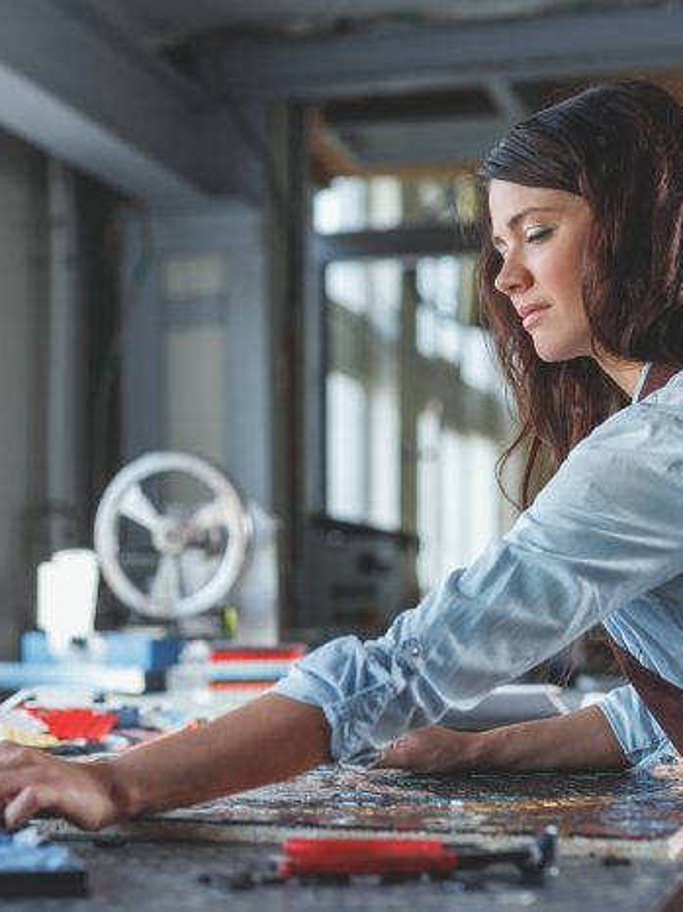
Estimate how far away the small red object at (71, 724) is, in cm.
187.2
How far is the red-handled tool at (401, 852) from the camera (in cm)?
98.2
